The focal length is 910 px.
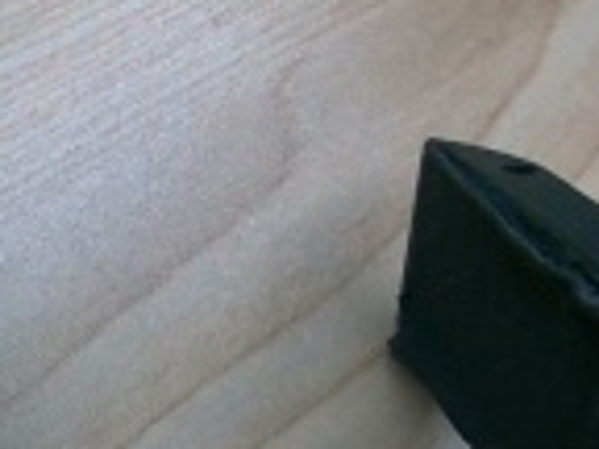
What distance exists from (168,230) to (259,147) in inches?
0.69

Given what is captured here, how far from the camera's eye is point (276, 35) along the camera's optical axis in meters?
0.130

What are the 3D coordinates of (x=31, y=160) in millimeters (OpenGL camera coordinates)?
(-35, 8, -114)

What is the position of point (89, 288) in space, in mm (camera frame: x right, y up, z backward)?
(-26, -8, -108)

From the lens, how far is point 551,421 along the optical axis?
78 mm

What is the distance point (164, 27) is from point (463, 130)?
0.141 ft

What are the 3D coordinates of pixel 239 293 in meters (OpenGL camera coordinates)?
(-0.008, -0.008, -0.112)

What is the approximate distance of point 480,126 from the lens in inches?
5.13

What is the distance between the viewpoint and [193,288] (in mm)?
111

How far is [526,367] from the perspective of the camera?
8.1 centimetres

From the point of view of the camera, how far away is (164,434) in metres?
0.102

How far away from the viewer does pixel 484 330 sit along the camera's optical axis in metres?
0.087

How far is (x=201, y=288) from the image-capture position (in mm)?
111

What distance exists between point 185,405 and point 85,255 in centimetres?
2.2

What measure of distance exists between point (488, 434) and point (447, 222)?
0.065 feet

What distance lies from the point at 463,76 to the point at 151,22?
0.143 feet

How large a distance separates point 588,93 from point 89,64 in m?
0.068

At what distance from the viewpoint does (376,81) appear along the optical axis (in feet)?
0.428
